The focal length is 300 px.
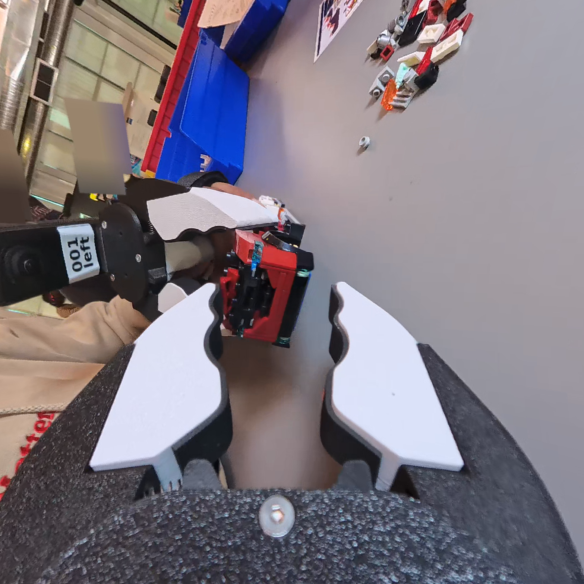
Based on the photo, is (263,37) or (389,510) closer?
(389,510)

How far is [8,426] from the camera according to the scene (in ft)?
0.755

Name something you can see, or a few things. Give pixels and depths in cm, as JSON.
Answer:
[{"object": "printed leaflet", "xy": [345, 6], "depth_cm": 32.7}, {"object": "grey stud", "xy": [365, 141], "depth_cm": 22.3}]

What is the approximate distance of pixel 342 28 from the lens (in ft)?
1.048

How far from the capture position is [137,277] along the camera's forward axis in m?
0.213

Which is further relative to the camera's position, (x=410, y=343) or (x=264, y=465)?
(x=264, y=465)

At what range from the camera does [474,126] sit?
0.159m

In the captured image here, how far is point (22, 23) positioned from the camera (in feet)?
14.279

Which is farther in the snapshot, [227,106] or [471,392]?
[227,106]

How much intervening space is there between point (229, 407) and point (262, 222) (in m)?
0.113

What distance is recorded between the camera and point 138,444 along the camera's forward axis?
0.200ft

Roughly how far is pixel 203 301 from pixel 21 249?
0.461 feet

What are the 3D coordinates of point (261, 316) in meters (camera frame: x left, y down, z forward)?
(0.015, 0.013, 0.139)

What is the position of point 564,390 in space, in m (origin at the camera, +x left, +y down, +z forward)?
(-0.088, 0.033, 0.101)

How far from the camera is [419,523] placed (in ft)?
0.157

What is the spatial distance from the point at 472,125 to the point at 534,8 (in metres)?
0.053

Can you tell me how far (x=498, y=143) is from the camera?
14.6 centimetres

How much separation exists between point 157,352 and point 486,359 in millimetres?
122
